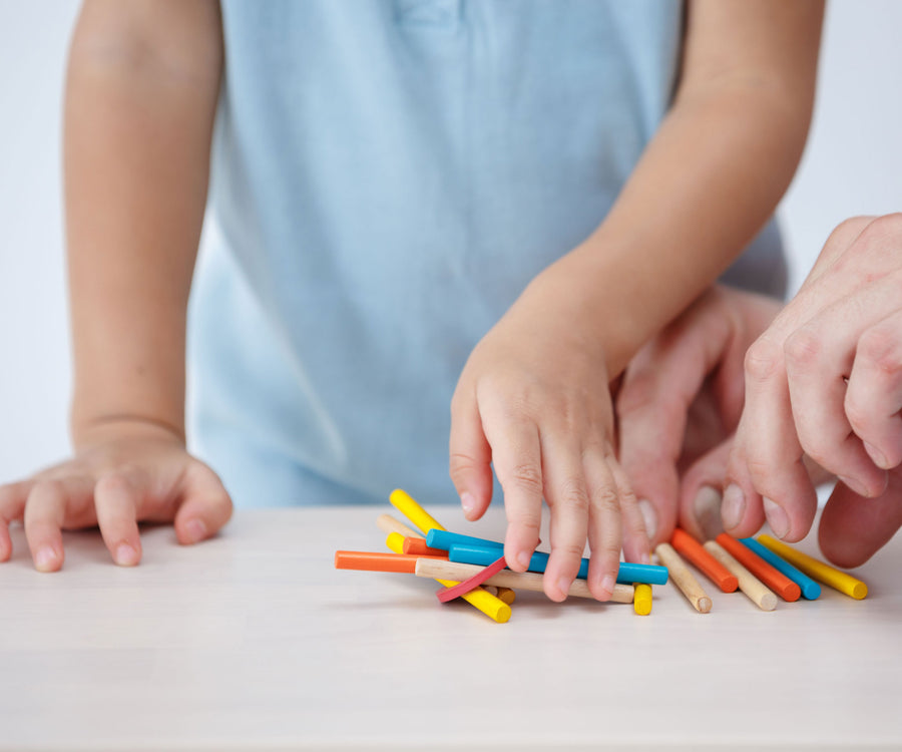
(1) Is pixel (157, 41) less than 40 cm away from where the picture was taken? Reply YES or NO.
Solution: NO
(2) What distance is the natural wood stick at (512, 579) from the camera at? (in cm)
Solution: Maybe 47.2 cm.
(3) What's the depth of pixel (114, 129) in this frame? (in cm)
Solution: Roughly 68.3 cm from the viewpoint.
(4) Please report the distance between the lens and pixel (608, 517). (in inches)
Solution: 19.0 in.
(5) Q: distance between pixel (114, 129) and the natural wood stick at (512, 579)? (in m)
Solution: Best guess: 0.355 m.
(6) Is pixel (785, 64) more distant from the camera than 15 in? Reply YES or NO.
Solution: YES
